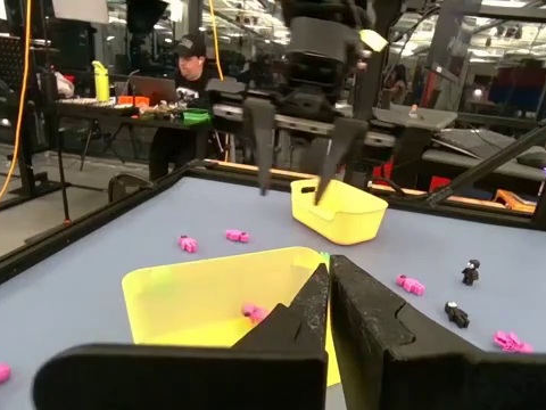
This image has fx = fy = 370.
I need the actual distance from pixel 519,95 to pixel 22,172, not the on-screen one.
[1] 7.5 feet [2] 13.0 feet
[2] 13.0 feet
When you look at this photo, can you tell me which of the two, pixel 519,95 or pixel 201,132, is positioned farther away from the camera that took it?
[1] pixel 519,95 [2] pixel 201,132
[1] pixel 519,95
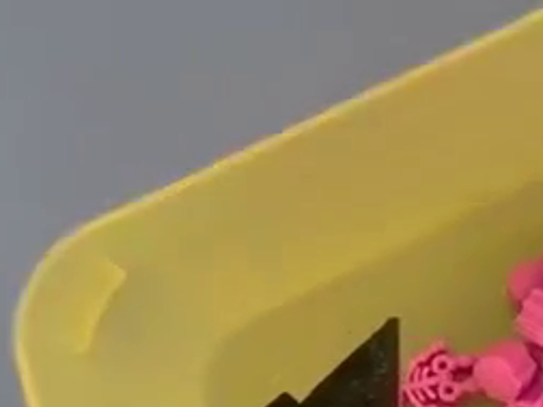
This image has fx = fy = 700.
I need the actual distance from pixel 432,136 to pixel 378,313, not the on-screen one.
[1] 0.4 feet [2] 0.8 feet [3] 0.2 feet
[3] 0.2 feet
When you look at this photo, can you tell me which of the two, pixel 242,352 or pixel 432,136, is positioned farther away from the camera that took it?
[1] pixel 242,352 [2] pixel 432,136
[1] pixel 242,352
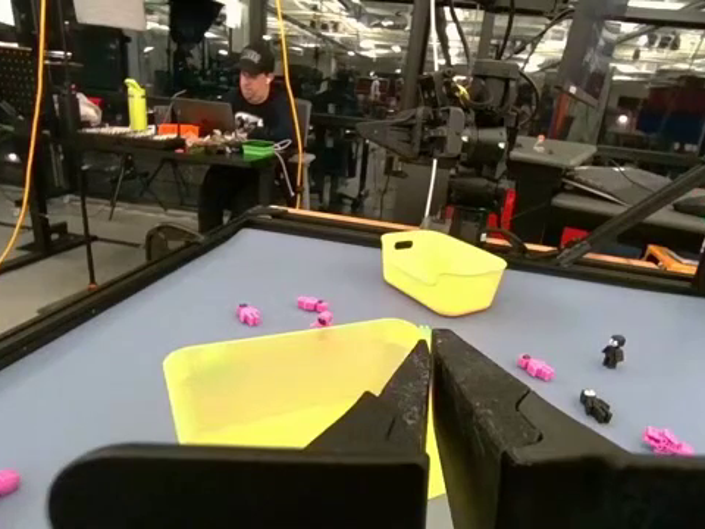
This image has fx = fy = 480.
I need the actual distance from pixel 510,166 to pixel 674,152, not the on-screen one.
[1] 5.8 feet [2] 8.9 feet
[2] 8.9 feet
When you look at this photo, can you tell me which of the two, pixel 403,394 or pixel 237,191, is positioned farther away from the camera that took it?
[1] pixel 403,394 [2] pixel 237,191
[2] pixel 237,191
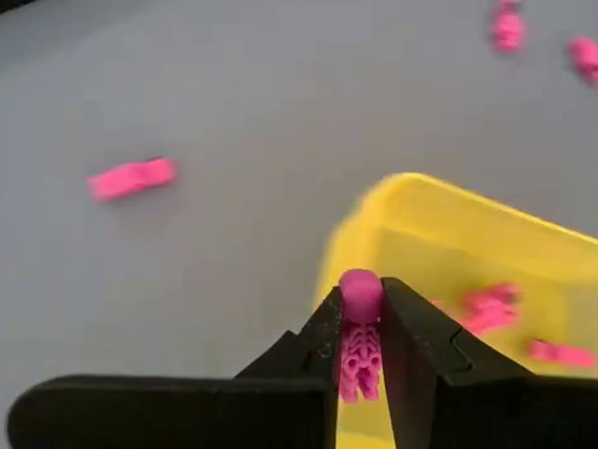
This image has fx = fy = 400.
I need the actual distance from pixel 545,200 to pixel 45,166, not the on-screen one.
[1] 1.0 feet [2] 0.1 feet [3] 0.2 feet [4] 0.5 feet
[1] 1.0 feet
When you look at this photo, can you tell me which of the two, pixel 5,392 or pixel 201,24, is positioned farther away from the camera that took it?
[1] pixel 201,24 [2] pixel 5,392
[1] pixel 201,24
